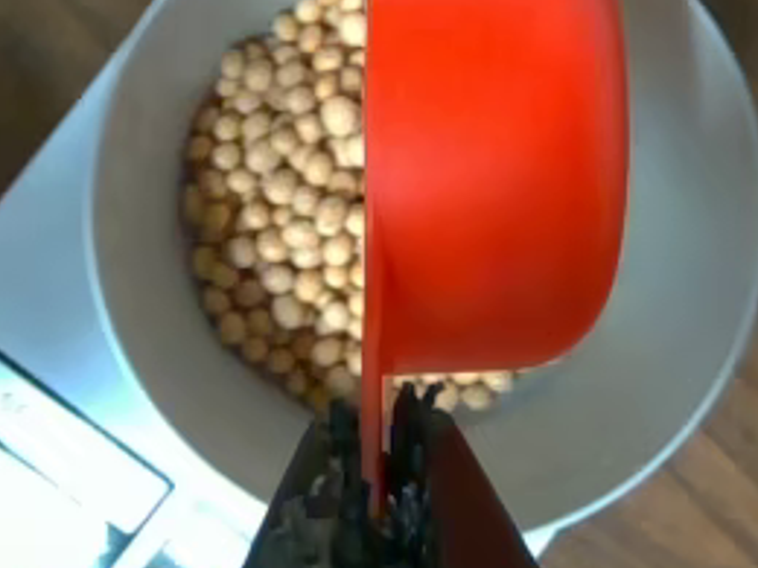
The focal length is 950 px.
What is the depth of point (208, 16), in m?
0.18
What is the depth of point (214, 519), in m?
0.22
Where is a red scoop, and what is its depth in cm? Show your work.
Pixel: (494, 132)
Endpoints: (368, 168), (627, 171)
Span in pixels = sqrt((627 - 368)^2 + (171 - 168)^2) = 259 px
Real span: about 2.7 cm
Depth = focal length * real span / span in pixels = 950 * 2.7 / 259 = 9.9 cm
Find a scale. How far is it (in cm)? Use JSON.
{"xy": [10, 348], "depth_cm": 21.9}
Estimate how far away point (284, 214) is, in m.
0.20
